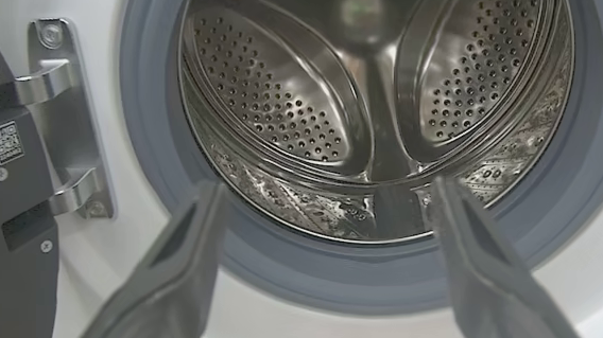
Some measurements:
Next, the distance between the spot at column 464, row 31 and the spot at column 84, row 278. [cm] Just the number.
54.3
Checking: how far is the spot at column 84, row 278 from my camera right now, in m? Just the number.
0.400
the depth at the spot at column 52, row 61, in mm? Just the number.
338
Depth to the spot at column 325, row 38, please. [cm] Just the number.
69.3
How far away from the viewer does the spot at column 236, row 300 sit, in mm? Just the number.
420
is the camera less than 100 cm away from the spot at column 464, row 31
Yep
